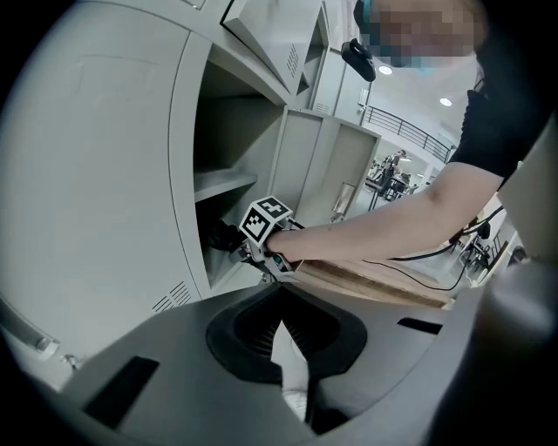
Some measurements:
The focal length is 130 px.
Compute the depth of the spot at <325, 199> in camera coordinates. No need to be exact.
It's about 0.38m away.
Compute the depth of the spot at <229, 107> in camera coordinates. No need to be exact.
It's about 0.31m away.
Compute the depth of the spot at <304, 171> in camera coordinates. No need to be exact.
It's about 0.35m away.
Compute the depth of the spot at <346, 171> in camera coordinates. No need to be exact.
It's about 0.33m away.
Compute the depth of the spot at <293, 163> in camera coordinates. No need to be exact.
It's about 0.34m away.
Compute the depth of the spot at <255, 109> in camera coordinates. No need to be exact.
It's about 0.29m away.
